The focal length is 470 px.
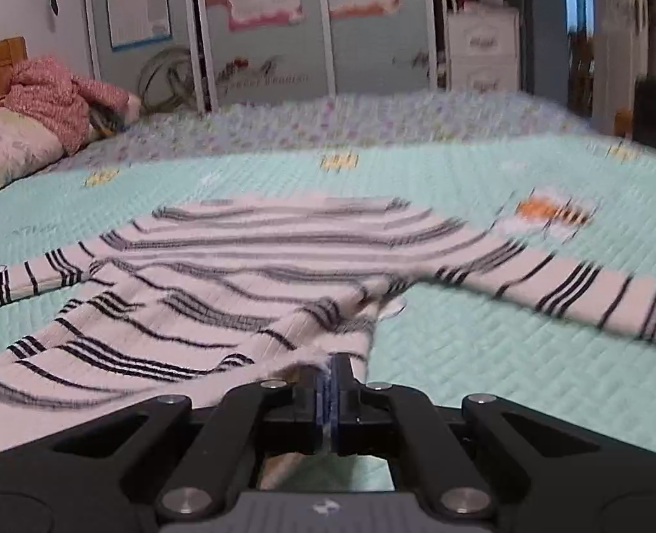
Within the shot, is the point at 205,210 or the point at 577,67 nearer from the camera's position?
the point at 205,210

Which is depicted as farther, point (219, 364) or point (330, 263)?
point (330, 263)

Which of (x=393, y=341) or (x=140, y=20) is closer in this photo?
(x=393, y=341)

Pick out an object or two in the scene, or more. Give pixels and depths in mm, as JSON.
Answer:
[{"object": "bed", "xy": [550, 382], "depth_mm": 315}, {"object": "striped sweater", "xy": [226, 293], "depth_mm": 452}]

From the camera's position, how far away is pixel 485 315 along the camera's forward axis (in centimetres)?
40.2

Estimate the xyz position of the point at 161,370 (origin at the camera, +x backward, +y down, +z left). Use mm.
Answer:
(-348, 81, 129)

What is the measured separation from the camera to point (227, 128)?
135.9 cm

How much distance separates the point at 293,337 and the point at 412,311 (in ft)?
0.376

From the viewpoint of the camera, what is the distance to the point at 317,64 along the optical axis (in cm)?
239.1

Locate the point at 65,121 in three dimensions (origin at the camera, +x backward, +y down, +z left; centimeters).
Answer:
(-135.7, -47.9, 88.1)

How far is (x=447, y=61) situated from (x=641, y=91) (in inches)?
44.63

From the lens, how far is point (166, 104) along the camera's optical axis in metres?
2.580

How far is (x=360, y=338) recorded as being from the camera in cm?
37.6

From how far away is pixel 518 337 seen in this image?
1.205 feet

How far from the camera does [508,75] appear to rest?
2239mm

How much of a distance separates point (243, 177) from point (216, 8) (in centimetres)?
193.8

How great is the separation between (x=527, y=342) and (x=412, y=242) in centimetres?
19.5

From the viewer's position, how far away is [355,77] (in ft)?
7.892
